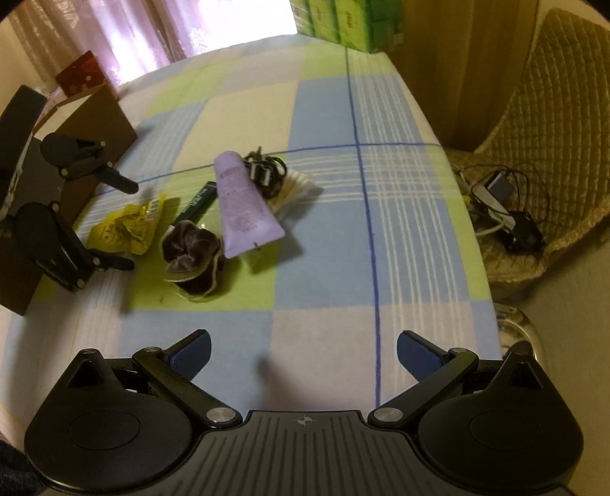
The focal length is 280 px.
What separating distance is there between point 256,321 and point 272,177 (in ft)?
0.370

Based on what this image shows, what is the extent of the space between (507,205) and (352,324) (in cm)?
61.9

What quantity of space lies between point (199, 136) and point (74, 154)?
0.182 meters

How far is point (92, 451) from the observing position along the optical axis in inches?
1.37

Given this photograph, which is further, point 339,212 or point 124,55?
point 124,55

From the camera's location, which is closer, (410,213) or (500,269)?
(410,213)

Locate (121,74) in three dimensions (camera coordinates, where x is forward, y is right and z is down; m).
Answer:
(1.171, -1.093, -1.143)

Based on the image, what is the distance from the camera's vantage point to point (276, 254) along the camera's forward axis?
9.43 inches

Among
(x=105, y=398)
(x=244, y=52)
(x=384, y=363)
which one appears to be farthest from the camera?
(x=244, y=52)

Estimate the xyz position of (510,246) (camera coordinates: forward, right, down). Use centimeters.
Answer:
(50.8, 46.2, -3.7)

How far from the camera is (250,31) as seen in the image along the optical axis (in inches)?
43.25

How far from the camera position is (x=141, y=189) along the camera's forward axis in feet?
1.041

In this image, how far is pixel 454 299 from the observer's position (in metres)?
0.197

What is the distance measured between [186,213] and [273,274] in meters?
0.116

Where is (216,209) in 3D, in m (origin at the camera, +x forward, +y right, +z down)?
(0.275, -0.086, -0.054)

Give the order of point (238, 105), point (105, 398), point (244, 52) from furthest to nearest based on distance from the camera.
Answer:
point (244, 52), point (238, 105), point (105, 398)

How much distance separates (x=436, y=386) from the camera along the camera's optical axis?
0.215ft

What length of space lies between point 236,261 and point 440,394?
20.5 cm

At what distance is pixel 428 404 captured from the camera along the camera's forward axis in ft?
0.196

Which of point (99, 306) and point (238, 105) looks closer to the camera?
point (99, 306)

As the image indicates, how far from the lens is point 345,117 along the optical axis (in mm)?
312

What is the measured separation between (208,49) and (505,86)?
141.9cm

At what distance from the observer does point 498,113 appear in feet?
2.093
